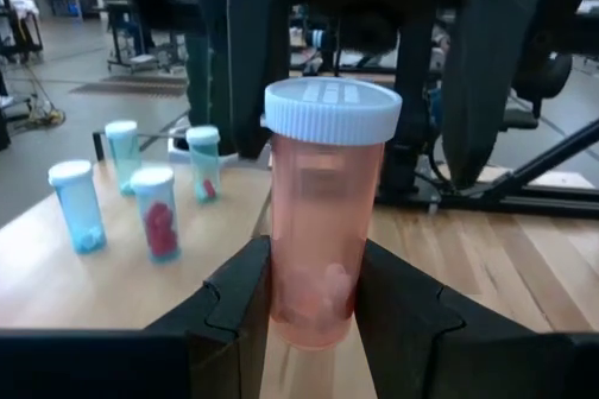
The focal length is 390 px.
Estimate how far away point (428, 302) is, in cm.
6.8
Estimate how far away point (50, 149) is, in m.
3.012
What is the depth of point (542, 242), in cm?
53.0
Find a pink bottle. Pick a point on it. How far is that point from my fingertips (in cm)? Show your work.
Where the fingertips would meet: pixel (317, 255), depth ≈ 11.0 cm
Pink bottle: pixel (328, 209), depth ≈ 8.1 cm
Forward = object depth - fingertip depth = 8.1 - 11.0 = -2.9 cm
Right of the fingertips ≈ 0.0 cm
Down from the fingertips ≈ -1.5 cm
Distance = sqrt(forward^2 + right^2 + down^2) = sqrt((-2.9)^2 + 0.0^2 + (-1.5)^2) = 3.3 cm
